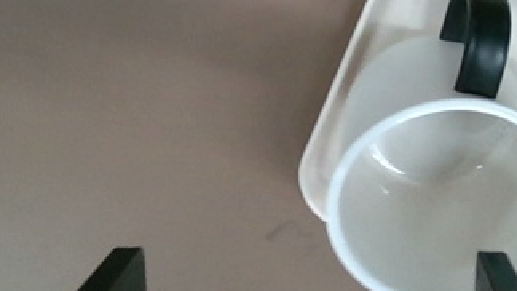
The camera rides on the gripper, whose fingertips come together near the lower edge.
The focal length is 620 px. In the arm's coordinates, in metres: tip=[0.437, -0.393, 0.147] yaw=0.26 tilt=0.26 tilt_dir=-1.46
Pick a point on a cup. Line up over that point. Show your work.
Cup: pixel (447, 175)
Spot straight below the gripper: (337, 82)
Gap right in the picture ≈ 0.056 m
Gap up in the picture ≈ -0.053 m
Picture right, in the arm's axes = (cos(yaw), sin(yaw)) = (cos(0.26), sin(0.26)) = (0.966, 0.257)
Picture up, in the arm's axes = (-sin(yaw), cos(yaw)) = (-0.257, 0.966)
Move = gap right * picture right + gap up * picture up = 0.056 * (0.966, 0.257) + (-0.053) * (-0.257, 0.966) = (0.068, -0.037) m
Goal = tip + move = (0.437, -0.393) + (0.068, -0.037) = (0.505, -0.430) m
Length of the move = sqrt(0.068^2 + (-0.037)^2) = 0.077 m
Lined up before the move (within 0.02 m)? 0.077 >= 0.02, so no
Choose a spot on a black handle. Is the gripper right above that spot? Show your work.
Black handle: pixel (476, 23)
Spot straight below the gripper: (337, 82)
Gap right in the picture ≈ 0.055 m
Gap up in the picture ≈ 0.048 m
Picture right, in the arm's axes = (cos(yaw), sin(yaw)) = (cos(0.26), sin(0.26)) = (0.966, 0.257)
Picture up, in the arm's axes = (-sin(yaw), cos(yaw)) = (-0.257, 0.966)
Move = gap right * picture right + gap up * picture up = 0.055 * (0.966, 0.257) + 0.048 * (-0.257, 0.966) = (0.041, 0.061) m
Goal = tip + move = (0.437, -0.393) + (0.041, 0.061) = (0.478, -0.332) m
Length of the move = sqrt(0.041^2 + 0.061^2) = 0.073 m
Lined up (within 0.02 m)? 0.073 >= 0.02, so no
